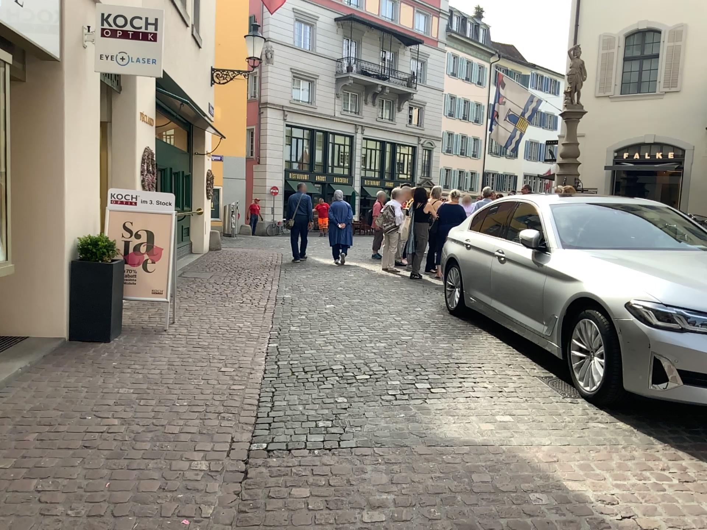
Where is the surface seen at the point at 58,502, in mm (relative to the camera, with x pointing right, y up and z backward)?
(-1236, -1012, -2506)

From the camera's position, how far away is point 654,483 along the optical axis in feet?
9.18

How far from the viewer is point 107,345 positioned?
196 inches

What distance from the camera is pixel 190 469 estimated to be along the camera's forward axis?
9.45 feet

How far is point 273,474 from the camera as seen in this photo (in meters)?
2.85

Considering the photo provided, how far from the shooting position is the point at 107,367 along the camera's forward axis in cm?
436

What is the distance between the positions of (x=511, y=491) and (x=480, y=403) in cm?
117

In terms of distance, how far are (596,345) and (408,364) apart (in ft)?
4.74

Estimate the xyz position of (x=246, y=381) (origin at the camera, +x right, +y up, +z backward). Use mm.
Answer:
(-734, -833, -4230)

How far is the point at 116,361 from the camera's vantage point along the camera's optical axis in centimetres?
451

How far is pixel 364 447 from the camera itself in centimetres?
317

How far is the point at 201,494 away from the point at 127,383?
162 centimetres

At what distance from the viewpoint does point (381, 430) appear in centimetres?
339

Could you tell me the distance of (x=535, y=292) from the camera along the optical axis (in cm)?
475

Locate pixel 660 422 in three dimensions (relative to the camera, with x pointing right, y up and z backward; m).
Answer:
(1.84, -0.93, -3.46)

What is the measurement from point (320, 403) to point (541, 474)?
4.85ft
